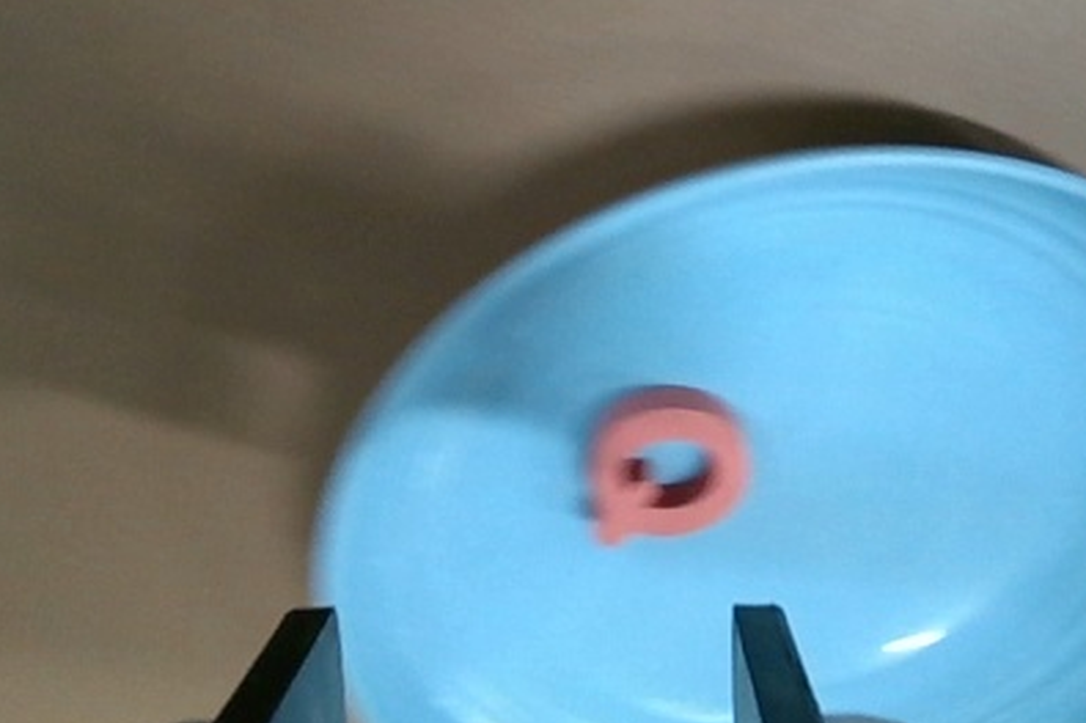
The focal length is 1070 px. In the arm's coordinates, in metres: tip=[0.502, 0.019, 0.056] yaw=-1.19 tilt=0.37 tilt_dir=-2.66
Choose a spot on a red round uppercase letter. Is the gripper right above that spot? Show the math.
Red round uppercase letter: at (669, 460)
Where the gripper would land: (536, 443)
Gap right in the image ~ 0.026 m
Gap up in the image ~ -0.005 m
Image right, in the arm's axes = (cos(yaw), sin(yaw)) = (cos(-1.19), sin(-1.19)) = (0.372, -0.928)
Image up, in the arm's axes = (-sin(yaw), cos(yaw)) = (0.928, 0.372)
Move = gap right * image right + gap up * image up = 0.026 * (0.372, -0.928) + (-0.005) * (0.928, 0.372) = (0.005, -0.026) m
Target = tip + move = (0.502, 0.019) + (0.005, -0.026) = (0.507, -0.007) m
Distance to move = sqrt(0.005**2 + (-0.026)**2) = 0.026 m
Lined up (within 0.02 m)? 0.026 >= 0.02, so no
